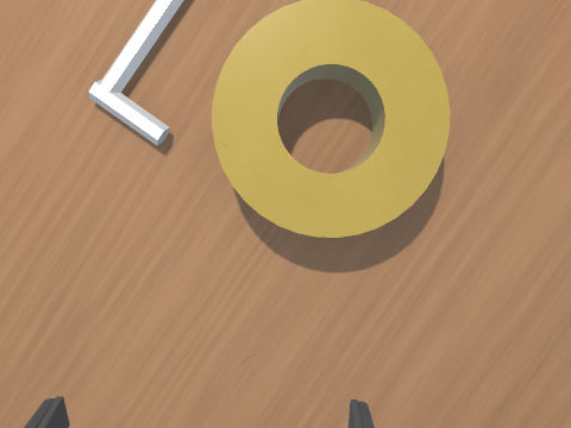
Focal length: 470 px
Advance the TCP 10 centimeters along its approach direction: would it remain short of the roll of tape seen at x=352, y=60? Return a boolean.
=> false
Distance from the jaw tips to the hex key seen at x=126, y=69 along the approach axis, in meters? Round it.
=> approximately 0.06 meters
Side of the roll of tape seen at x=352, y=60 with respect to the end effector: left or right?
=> right
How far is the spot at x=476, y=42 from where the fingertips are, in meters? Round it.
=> approximately 0.14 meters
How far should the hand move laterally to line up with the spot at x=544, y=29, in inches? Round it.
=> 4 inches to the right
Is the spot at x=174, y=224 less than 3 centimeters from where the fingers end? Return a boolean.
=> false
